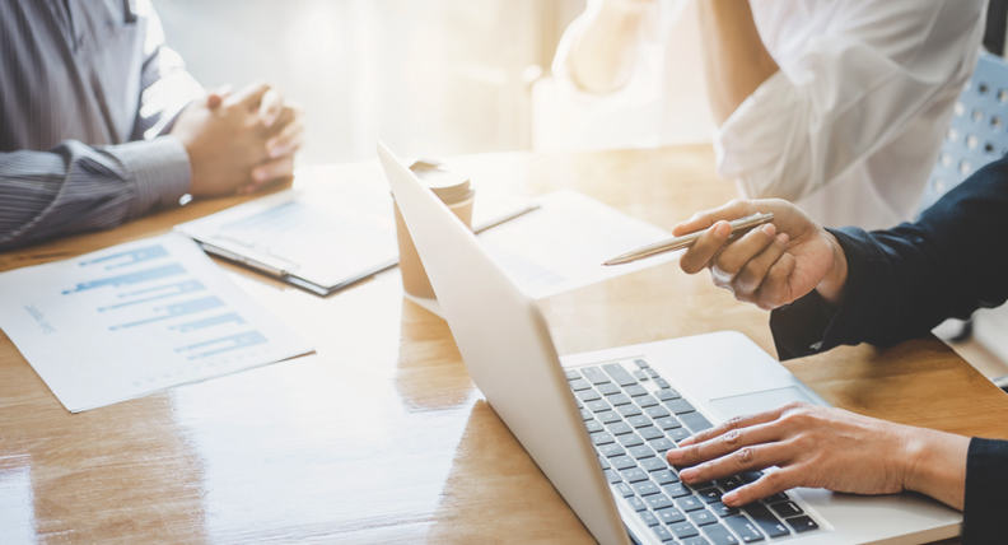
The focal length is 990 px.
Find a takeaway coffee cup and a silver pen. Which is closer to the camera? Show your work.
Takeaway coffee cup: pixel (455, 201), depth ≈ 87.4 cm
Silver pen: pixel (690, 240), depth ≈ 73.2 cm
Compare the depths: 73.2 < 87.4
Closer: silver pen
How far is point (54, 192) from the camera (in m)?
1.02
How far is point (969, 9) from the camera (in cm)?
108.9
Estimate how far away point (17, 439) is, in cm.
69.9
